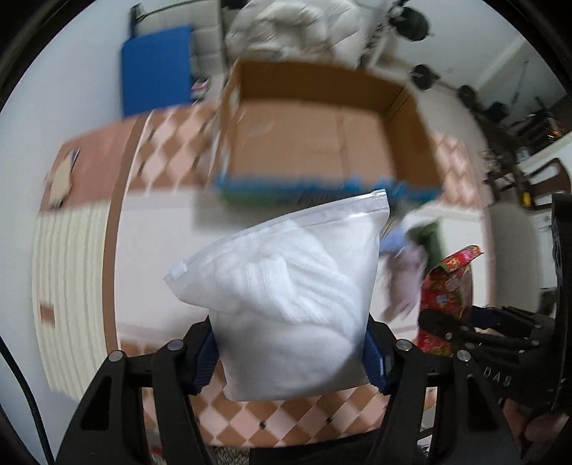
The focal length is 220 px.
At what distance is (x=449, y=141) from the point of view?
42.3 centimetres

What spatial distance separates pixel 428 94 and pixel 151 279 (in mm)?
2456

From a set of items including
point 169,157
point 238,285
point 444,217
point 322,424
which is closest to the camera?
point 238,285

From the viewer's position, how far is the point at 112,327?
0.897 ft

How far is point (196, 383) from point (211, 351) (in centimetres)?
2.6

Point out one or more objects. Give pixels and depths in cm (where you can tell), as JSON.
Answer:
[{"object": "blue panel", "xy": [157, 71]}, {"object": "open cardboard box", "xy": [322, 143], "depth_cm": 36.2}]

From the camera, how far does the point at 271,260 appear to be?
0.097 meters

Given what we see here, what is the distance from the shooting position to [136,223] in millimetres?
311

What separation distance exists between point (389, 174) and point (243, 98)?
320mm

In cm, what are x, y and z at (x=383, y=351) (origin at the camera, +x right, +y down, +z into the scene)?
(4.0, 4.6, 7.9)

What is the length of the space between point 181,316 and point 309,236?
11.23 inches

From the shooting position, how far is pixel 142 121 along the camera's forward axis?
345 mm

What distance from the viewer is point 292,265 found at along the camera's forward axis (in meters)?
0.097

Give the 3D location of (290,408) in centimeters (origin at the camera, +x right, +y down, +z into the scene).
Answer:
(0.4, 27.0, 28.3)

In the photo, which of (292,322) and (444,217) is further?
(444,217)

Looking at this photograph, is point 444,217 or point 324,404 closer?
point 324,404

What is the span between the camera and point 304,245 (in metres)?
0.099

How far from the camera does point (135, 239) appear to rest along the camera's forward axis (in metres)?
0.306
